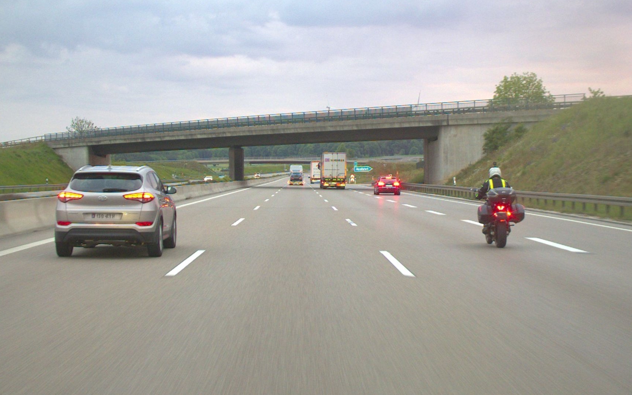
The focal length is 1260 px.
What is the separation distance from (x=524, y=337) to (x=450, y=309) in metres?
2.49

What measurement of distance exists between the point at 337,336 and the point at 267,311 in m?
2.37

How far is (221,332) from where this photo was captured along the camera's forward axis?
1259 centimetres

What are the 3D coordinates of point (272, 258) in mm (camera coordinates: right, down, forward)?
(-808, 1135, 23529)

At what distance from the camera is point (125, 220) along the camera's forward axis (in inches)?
777

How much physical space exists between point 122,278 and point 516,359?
946 centimetres

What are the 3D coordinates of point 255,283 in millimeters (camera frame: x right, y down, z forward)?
(-879, 1239, 18275)

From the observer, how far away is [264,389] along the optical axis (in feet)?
30.6

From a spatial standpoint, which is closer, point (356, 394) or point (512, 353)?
point (356, 394)

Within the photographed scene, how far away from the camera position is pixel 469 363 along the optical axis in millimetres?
10566

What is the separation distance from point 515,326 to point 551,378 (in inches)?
132

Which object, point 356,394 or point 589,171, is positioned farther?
point 589,171

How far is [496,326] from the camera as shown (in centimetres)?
1315

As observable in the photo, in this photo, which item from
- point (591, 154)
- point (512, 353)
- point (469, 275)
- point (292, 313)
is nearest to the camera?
point (512, 353)

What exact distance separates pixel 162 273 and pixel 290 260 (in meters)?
3.82

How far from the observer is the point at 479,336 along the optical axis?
40.5ft

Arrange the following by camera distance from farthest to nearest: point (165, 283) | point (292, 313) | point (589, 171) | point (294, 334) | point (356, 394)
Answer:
point (589, 171)
point (165, 283)
point (292, 313)
point (294, 334)
point (356, 394)

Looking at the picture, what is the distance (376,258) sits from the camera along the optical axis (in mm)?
23713

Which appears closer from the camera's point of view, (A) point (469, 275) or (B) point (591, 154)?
(A) point (469, 275)

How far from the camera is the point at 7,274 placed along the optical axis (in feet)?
64.4

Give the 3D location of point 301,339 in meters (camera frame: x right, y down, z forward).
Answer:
(-0.14, 1.36, 12.24)

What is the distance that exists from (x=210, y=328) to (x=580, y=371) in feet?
13.9

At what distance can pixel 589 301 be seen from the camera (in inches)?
620
